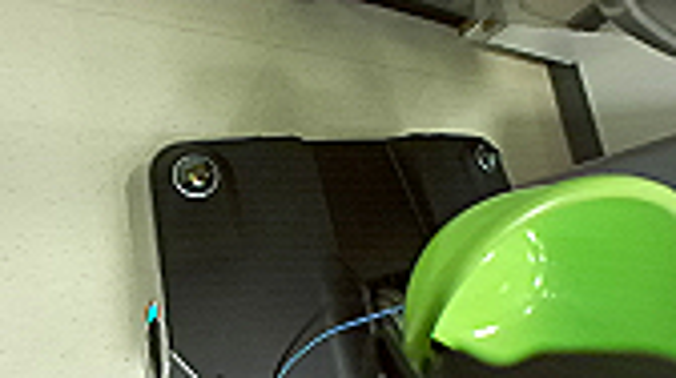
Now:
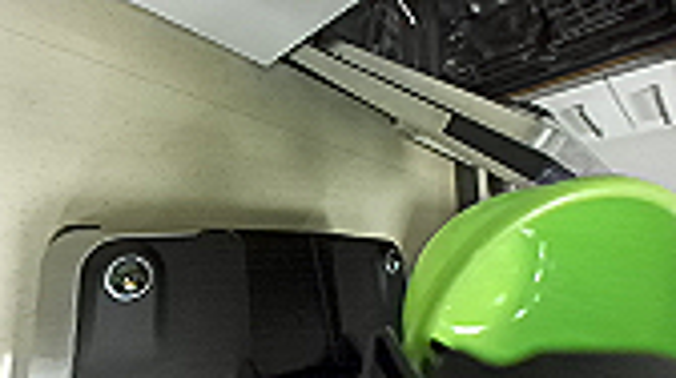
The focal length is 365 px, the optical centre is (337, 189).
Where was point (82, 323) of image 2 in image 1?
[161, 216]
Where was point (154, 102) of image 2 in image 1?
[207, 51]
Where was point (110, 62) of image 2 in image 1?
[160, 20]
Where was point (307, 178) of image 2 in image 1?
[375, 105]
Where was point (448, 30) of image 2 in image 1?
out of view
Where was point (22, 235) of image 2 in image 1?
[117, 186]
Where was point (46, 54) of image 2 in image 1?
[104, 23]
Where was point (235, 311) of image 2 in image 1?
[312, 207]
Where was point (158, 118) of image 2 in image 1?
[214, 65]
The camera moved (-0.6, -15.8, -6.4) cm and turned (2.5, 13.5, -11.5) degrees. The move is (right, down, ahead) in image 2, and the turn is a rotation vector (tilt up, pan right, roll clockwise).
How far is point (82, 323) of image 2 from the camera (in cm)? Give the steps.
Match in image 1: (161, 216)
Lens distortion: small
With the camera's turn undone = (161, 216) rotated by (-2.5, -13.5, 11.5) degrees = (35, 187)
Parallax in y = 187 − 323 = -136 px
Pixels from centre = 187 − 189 = -2 px
Depth = (focal length × move down − pixels from centre × move ahead) / parallax = (365 × (-15.8) − (-2) × (-6.4)) / (-136) = (-5767 − 12.8) / (-136) = -5779.8 / (-136) = 42.5 cm
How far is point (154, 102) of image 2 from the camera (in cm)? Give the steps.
Match in image 1: (207, 51)
Lens distortion: small
With the camera's turn undone = (207, 51) rotated by (-2.5, -13.5, 11.5) degrees = (137, 20)
Parallax in y = 20 − 102 = -82 px
Pixels from centre = 20 − 189 = -169 px
Depth = (focal length × move down − pixels from centre × move ahead) / parallax = (365 × (-15.8) − (-169) × (-6.4)) / (-82) = (-5767 − 1081.6) / (-82) = -6848.6 / (-82) = 83.5 cm
